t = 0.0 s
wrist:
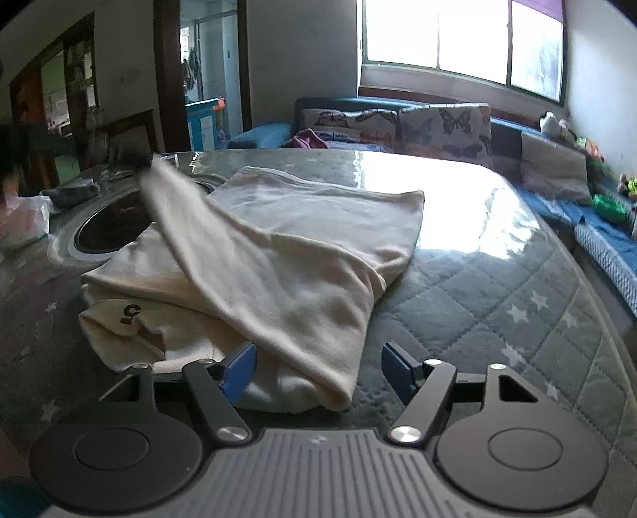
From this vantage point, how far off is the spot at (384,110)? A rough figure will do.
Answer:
approximately 64 inches
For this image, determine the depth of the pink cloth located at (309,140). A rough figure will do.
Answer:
approximately 61 inches
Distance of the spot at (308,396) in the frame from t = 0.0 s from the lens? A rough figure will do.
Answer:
approximately 6 inches
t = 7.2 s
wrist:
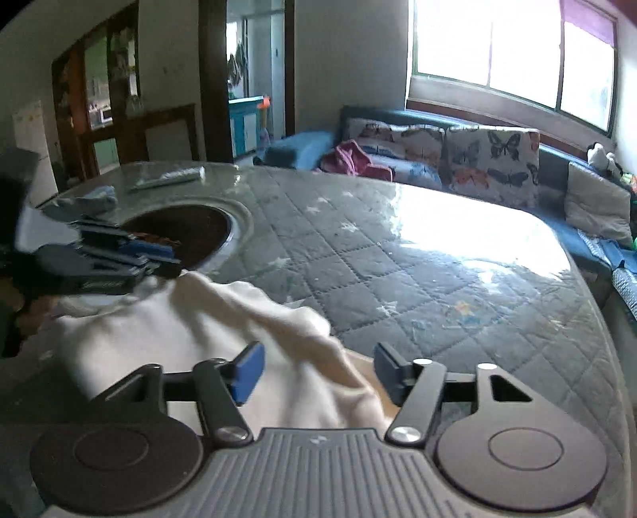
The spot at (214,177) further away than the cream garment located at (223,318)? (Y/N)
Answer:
Y
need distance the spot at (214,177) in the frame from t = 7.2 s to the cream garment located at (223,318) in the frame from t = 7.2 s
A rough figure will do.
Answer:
approximately 18 inches
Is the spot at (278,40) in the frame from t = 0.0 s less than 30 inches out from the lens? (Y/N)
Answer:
N
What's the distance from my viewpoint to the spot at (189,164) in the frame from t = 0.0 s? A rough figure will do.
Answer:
approximately 23 inches
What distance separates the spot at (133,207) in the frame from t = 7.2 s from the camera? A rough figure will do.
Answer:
approximately 19 inches
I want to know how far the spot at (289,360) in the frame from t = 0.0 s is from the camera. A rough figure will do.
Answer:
approximately 6 inches
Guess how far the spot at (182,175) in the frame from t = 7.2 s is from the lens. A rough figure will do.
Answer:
approximately 22 inches
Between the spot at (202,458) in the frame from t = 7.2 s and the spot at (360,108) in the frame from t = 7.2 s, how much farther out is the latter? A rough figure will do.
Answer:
approximately 65 inches
